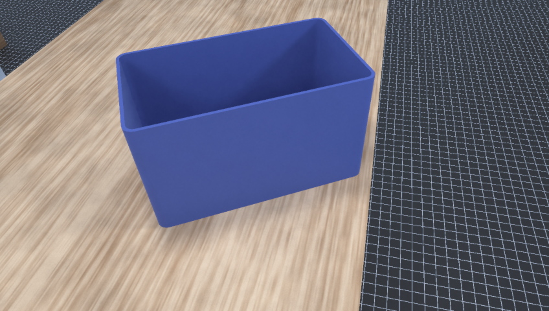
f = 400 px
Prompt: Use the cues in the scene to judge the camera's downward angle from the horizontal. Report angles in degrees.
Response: 44

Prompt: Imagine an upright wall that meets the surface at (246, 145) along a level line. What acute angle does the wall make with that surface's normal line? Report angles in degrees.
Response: 90

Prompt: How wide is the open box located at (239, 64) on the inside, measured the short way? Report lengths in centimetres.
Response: 14

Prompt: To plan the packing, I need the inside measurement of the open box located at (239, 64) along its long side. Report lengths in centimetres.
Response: 24

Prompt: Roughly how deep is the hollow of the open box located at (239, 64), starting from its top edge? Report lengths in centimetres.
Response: 14

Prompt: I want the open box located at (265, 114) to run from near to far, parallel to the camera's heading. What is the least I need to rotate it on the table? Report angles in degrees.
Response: 74

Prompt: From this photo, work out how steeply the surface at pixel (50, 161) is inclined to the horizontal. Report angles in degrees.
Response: 0

